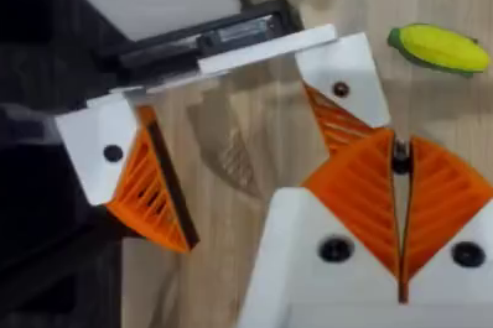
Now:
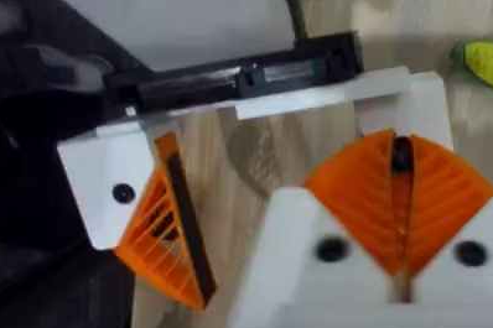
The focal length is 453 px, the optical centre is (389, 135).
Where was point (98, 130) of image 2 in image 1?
[87, 102]
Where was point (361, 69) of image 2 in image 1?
[298, 28]
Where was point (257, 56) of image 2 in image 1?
[211, 21]
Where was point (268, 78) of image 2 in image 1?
[223, 39]
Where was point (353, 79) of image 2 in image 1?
[291, 35]
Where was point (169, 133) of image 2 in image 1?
[148, 105]
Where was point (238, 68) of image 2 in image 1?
[198, 35]
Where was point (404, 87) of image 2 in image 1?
[334, 40]
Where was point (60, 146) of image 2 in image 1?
[56, 117]
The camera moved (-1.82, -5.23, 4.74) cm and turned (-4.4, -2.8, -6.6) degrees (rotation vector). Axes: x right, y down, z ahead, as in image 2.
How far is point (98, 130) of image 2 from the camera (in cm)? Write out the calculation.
Match in image 1: (87, 102)
Lens distortion: small
Corrected for the turn = (87, 102) rotated by (4.4, 2.8, 6.6) degrees = (122, 36)
Shift in y = 36 − 130 = -94 px
Pixels from centre = 36 − 135 = -99 px
Depth = (focal length × move down − pixels from centre × move ahead) ÷ shift = (453 × (-5.23) − (-99) × 4.74) ÷ (-94) = (-2369.19 − (-469.26)) ÷ (-94) = -1899.93 ÷ (-94) = 20.2 cm
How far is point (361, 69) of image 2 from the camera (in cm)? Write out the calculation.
Match in image 1: (298, 28)
Lens distortion: small
Corrected for the turn = (298, 28) rotated by (4.4, 2.8, 6.6) degrees = (334, -17)
Shift in y = -17 − 69 = -86 px
Pixels from centre = -17 − 135 = -152 px
Depth = (focal length × move down − pixels from centre × move ahead) ÷ shift = (453 × (-5.23) − (-152) × 4.74) ÷ (-86) = (-2369.19 − (-720.48)) ÷ (-86) = -1648.71 ÷ (-86) = 19.2 cm
